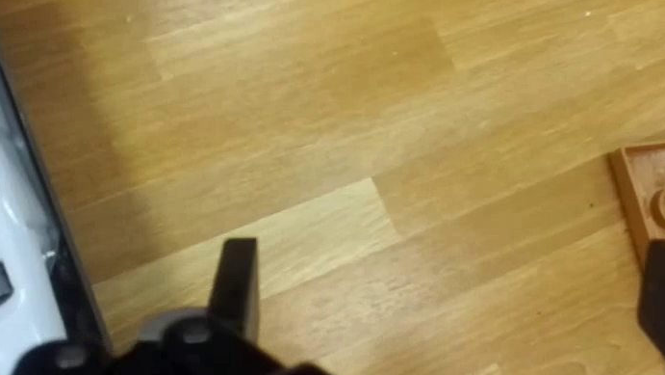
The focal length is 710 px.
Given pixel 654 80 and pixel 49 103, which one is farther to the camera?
pixel 654 80

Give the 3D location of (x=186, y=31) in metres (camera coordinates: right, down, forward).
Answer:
(-0.058, -0.062, 0.277)

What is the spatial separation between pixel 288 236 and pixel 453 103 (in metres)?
0.089

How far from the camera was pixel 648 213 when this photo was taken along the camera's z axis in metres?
0.294

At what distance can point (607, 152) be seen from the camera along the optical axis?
0.978 feet

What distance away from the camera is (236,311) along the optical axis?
0.410 ft

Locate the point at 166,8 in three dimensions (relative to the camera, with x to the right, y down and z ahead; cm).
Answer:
(-6.6, -7.1, 27.8)

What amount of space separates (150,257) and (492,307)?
13.0cm

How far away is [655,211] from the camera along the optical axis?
29.2 centimetres

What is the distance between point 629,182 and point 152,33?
20.0 cm

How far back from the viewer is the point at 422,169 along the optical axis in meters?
0.281

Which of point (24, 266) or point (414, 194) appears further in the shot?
point (414, 194)

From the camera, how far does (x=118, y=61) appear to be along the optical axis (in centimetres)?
26.9

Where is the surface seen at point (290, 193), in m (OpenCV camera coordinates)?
(-0.016, 0.002, 0.269)

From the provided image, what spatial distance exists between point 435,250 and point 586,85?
101mm

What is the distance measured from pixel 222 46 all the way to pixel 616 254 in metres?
0.179

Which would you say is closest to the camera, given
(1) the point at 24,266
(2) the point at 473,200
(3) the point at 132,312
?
(1) the point at 24,266

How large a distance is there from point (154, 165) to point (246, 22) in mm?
69

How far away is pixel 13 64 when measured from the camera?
0.261 meters

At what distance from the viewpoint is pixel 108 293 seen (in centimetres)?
24.8

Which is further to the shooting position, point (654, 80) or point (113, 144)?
point (654, 80)

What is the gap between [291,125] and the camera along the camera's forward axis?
0.903ft

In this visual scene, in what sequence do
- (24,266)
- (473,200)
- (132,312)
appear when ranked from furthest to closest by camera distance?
(473,200) > (132,312) > (24,266)
